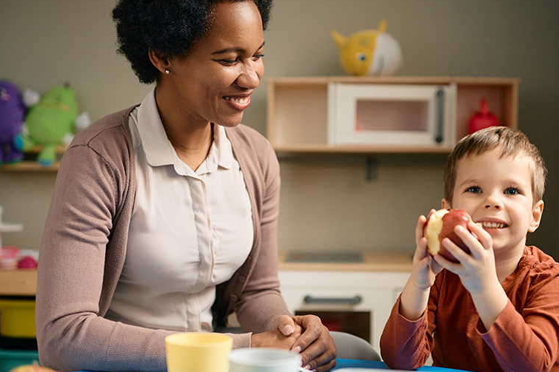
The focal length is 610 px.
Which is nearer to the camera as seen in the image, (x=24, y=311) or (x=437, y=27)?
(x=24, y=311)

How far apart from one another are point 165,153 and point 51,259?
1.12 ft

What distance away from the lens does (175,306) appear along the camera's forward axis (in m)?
1.37

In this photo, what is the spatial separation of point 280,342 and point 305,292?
1548mm

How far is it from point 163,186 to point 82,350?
1.35 feet

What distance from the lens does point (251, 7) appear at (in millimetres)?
1305

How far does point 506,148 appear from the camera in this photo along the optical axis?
3.87ft

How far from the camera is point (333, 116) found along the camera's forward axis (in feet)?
9.19

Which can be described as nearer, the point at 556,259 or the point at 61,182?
the point at 61,182

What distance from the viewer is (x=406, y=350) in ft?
3.44

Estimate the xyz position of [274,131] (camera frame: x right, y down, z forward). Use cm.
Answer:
(-2, -26, 290)

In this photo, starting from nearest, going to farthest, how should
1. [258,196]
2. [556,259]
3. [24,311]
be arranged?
[258,196]
[24,311]
[556,259]

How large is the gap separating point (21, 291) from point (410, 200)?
1.87 metres

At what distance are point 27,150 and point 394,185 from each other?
6.00 feet

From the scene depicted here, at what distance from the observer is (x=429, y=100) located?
2777mm

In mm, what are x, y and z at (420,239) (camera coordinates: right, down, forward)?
(239, 91, 1026)

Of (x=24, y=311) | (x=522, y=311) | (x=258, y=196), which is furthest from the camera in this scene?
(x=24, y=311)

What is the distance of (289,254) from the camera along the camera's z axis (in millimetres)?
2977

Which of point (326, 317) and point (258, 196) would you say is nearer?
point (258, 196)

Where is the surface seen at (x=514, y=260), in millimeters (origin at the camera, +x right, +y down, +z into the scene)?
(467, 149, 1196)

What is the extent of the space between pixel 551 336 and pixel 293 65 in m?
2.33

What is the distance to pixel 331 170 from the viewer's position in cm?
312

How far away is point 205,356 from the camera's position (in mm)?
752
